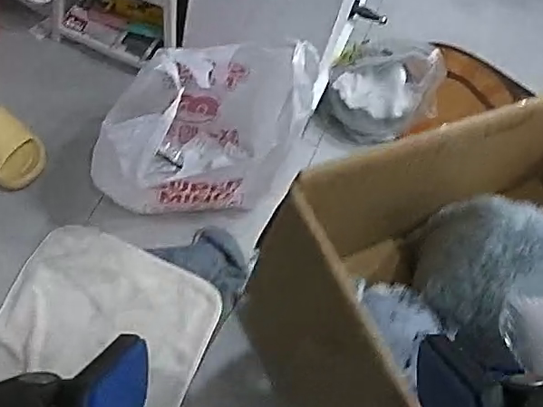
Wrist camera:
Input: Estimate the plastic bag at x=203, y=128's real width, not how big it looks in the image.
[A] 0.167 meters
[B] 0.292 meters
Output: B
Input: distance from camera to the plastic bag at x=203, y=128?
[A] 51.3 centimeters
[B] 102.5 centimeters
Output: B
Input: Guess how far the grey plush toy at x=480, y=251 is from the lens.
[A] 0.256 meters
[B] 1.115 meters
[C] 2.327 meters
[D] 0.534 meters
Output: A
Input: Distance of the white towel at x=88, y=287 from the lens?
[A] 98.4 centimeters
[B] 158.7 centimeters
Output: A
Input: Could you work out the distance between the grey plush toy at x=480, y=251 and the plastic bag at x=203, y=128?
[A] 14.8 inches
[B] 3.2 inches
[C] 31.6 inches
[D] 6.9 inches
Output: C
